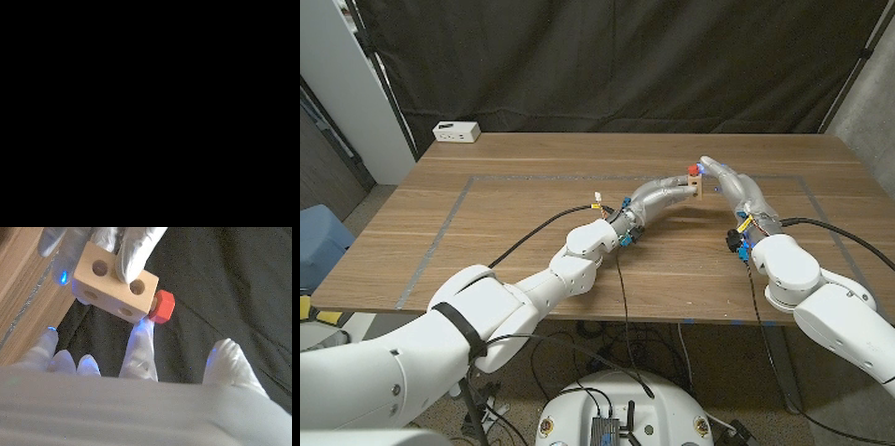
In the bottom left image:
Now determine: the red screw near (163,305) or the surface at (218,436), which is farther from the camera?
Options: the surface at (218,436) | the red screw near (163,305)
the red screw near (163,305)
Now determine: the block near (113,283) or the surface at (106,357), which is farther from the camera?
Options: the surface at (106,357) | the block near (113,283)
the surface at (106,357)
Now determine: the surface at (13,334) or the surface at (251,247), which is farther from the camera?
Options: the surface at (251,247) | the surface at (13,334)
the surface at (251,247)
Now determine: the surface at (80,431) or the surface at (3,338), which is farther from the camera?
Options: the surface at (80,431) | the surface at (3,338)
the surface at (3,338)
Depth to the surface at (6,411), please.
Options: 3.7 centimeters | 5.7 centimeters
5.7 centimeters
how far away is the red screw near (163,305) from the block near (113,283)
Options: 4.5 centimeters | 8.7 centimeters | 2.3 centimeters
4.5 centimeters
